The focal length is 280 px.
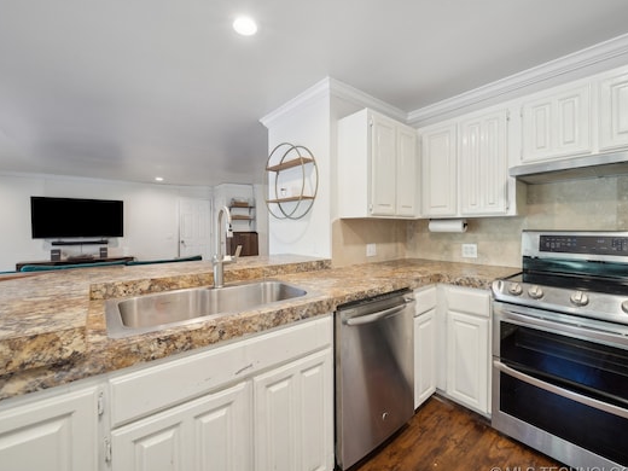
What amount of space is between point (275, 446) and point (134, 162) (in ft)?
16.4

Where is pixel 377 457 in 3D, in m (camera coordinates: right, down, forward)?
(0.35, 1.19, 1.54)

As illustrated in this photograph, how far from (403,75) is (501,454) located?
2.43m

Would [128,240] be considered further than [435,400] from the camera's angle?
Yes

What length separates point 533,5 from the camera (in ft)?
4.41

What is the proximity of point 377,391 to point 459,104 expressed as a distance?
232cm

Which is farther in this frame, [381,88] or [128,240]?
[128,240]

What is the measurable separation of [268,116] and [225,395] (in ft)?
7.92

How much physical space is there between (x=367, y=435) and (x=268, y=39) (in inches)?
88.2

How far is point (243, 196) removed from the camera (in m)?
7.29

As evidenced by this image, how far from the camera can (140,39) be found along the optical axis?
1.65 metres

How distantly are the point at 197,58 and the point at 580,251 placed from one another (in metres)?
2.69

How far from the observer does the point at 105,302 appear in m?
1.33

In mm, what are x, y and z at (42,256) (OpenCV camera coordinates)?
(-5340, 407, 5852)

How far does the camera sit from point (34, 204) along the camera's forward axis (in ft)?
18.3

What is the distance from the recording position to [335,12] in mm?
1417

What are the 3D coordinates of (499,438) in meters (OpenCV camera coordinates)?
(1.08, 1.17, 1.62)

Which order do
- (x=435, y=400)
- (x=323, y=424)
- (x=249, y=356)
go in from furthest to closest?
(x=435, y=400)
(x=323, y=424)
(x=249, y=356)

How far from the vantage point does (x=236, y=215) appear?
22.8 feet

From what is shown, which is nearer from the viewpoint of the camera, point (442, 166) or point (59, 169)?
point (442, 166)

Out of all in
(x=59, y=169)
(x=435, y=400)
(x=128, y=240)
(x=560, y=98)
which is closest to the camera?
(x=560, y=98)

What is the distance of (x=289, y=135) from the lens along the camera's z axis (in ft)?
8.40

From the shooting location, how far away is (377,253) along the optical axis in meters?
2.54
